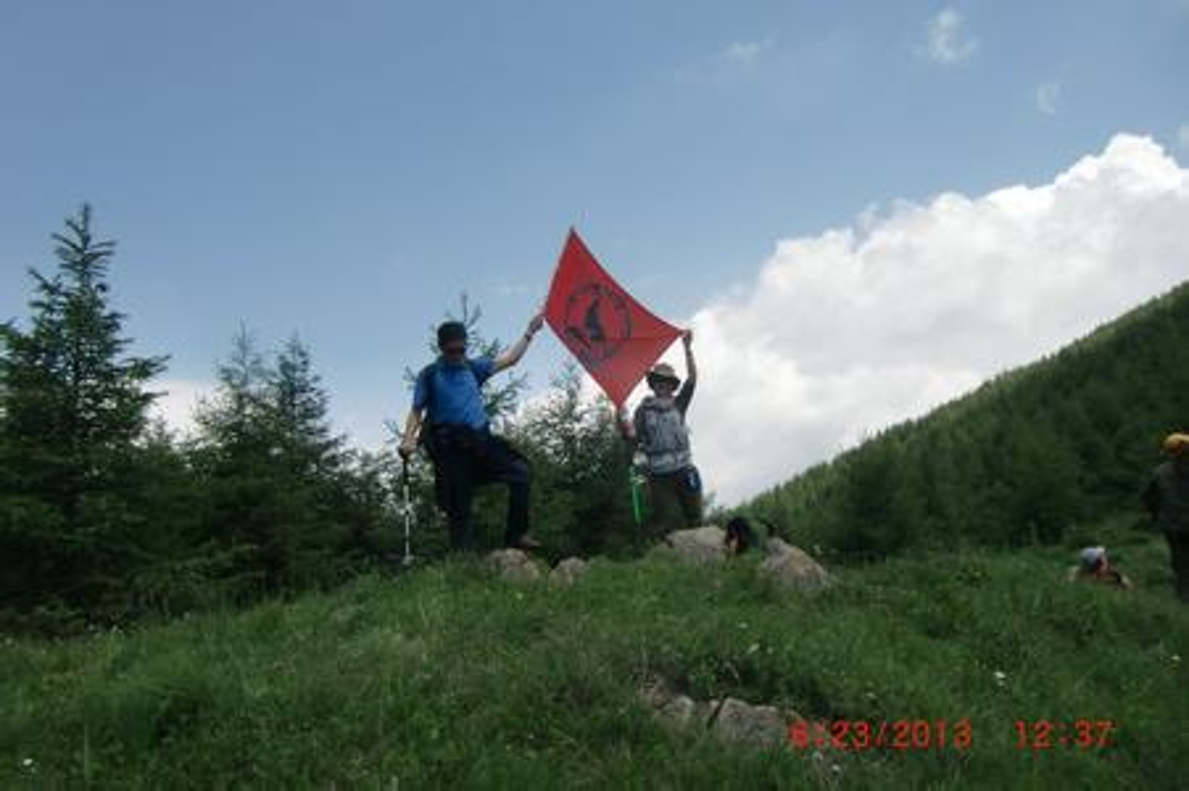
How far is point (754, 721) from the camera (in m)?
4.957
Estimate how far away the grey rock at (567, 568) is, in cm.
825.8
